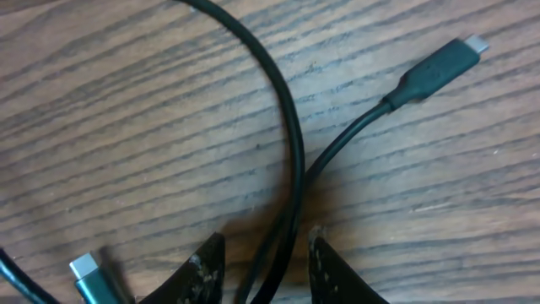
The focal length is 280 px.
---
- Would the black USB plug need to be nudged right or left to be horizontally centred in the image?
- Left.
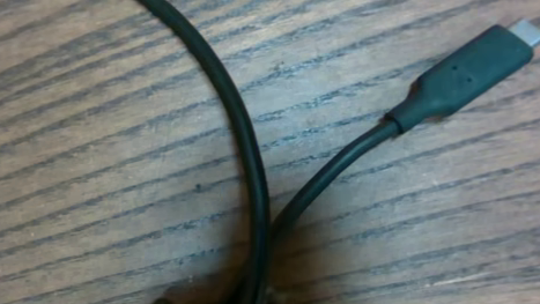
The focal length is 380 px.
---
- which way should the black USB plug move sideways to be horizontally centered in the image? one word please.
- Left.
